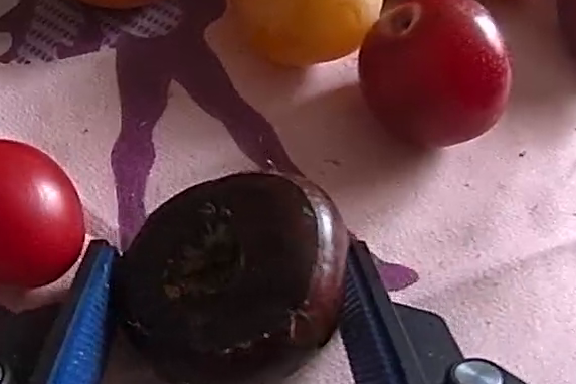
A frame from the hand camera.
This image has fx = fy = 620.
> In a Cartesian frame with y pointing up over the image, would subtracting the y of the cherry tomato @ (8, 210) from the y of the red apple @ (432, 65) give a negative or positive number?
positive
> Looking from the bottom of the picture upward, is the dark purple fruit @ (231, 278) seen later than the red apple?
no
> If you faced the camera, which of your ears, right or left, would be farther from the red apple?
right
> Going left to right through the image, is the red apple the first of the red apple and the dark purple fruit @ (231, 278) you would count?
no
